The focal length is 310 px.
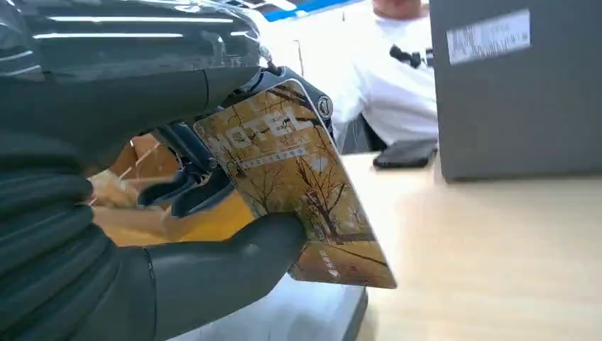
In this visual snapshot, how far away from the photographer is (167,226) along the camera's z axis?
0.194 meters

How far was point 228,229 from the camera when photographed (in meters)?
0.235

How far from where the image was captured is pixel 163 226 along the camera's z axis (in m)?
0.194
